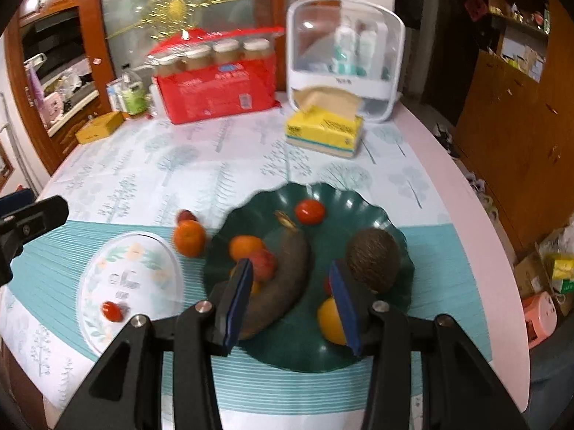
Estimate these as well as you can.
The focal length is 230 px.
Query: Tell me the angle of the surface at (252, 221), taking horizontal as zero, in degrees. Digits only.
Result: 27
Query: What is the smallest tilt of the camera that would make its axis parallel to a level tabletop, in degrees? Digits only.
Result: 51
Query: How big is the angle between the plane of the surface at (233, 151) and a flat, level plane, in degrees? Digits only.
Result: 0
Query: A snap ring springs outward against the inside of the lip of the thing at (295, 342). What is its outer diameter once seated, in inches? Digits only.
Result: 9
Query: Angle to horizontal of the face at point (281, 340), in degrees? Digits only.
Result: 20
